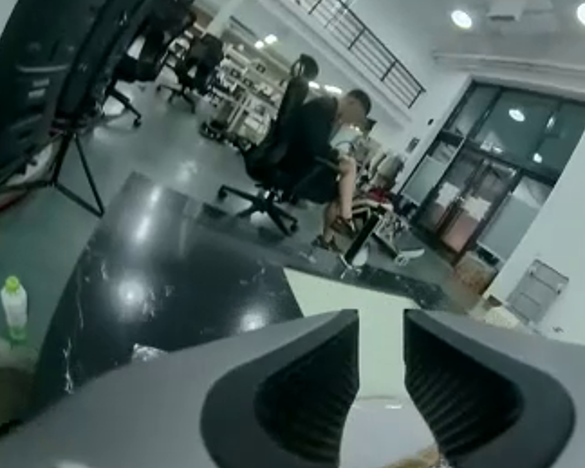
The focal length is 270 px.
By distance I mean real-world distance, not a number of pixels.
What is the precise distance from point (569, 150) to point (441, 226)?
317.6 centimetres

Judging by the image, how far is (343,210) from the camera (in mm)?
1872

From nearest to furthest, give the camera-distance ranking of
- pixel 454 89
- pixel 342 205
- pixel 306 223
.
pixel 342 205 → pixel 306 223 → pixel 454 89

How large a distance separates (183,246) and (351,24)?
7.023m

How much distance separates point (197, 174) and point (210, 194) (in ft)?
0.981

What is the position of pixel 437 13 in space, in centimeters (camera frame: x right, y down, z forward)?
(332.6, -555.1, 471.7)

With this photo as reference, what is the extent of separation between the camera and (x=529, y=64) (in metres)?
3.561

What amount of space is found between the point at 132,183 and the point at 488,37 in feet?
24.583

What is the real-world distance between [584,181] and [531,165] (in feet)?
4.266

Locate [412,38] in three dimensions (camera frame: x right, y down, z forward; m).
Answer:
(2.951, -5.254, 5.595)

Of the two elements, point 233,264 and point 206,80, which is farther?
point 206,80

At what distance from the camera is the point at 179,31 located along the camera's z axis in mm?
1776

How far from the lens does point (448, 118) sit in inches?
223.31

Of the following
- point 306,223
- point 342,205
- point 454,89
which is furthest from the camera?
point 454,89

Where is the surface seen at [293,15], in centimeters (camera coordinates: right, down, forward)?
(-28.8, -462.5, 483.5)

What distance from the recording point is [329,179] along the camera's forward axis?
5.755 feet

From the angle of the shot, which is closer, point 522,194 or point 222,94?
point 522,194

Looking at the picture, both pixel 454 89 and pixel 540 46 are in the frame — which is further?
pixel 454 89

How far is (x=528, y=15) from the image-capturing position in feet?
9.245

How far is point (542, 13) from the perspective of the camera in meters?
2.528

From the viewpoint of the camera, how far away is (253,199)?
6.815 ft

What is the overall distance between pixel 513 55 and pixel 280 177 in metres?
6.463

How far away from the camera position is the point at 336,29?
5.249m
